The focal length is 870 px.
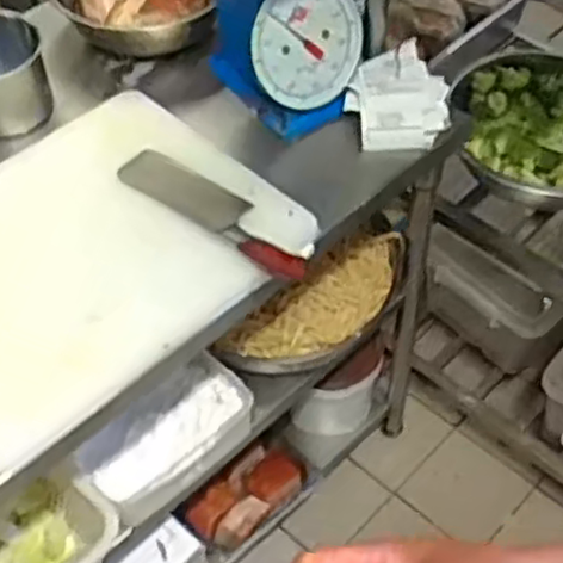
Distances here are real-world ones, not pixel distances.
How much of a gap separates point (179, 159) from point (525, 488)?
1082mm

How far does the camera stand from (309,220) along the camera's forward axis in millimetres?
1015

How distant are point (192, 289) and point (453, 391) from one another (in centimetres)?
91.4

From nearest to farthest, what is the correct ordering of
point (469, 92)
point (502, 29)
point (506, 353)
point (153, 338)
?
point (153, 338), point (469, 92), point (502, 29), point (506, 353)

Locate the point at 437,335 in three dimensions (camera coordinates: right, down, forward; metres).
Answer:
(0.327, 0.114, 1.810)

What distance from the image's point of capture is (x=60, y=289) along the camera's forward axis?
39.01 inches

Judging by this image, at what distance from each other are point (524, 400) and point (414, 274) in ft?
1.307

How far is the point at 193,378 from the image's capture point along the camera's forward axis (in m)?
1.225

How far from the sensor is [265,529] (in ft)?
4.885

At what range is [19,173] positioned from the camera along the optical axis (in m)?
1.044

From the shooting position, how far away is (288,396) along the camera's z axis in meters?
1.329

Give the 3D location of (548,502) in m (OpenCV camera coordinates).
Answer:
(0.528, 0.438, 1.670)

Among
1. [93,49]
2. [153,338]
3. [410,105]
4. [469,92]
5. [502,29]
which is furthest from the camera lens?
[502,29]

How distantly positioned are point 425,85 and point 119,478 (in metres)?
0.677

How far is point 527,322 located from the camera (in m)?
1.567

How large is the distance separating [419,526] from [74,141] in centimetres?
103.6

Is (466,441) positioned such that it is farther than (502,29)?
Yes

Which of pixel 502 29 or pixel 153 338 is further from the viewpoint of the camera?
pixel 502 29

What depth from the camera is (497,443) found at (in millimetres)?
1706

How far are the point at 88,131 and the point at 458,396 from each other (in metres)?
0.997

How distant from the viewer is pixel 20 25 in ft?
3.621

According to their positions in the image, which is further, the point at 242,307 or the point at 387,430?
the point at 387,430

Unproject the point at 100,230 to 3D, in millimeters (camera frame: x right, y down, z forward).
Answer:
(-207, -57, 1023)
